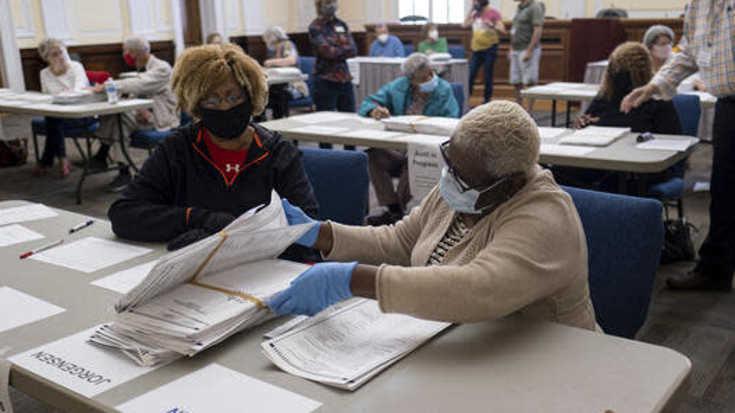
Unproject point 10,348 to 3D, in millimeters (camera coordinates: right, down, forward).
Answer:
(-619, 246, 1256)

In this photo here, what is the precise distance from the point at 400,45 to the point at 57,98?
4484mm

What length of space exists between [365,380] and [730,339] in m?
2.23

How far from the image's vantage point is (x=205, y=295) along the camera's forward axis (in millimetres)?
1329

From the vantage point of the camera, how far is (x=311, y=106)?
7.55m

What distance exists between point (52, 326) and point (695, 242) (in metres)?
3.58

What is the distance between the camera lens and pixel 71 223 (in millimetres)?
2041

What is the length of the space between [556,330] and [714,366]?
1.64 meters

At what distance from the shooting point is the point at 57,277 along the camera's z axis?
1.61m

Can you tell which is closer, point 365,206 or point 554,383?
point 554,383

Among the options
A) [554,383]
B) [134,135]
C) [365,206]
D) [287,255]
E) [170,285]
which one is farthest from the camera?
[134,135]

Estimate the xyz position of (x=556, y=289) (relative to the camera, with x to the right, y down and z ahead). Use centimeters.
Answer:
(34, 15, 129)

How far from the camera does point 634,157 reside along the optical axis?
2.97 meters

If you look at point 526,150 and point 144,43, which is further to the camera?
point 144,43

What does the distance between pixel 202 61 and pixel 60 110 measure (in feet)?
10.9

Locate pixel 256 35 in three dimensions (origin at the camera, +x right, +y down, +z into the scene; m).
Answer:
(-1.81, -2.79, 11.94)

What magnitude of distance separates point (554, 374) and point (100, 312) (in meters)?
0.86

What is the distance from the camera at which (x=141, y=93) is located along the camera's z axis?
543cm

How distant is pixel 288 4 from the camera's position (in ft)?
41.0

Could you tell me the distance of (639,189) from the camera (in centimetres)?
320

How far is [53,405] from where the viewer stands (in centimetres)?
112

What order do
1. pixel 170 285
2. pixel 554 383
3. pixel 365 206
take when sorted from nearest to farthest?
pixel 554 383 → pixel 170 285 → pixel 365 206

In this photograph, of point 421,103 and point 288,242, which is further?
point 421,103
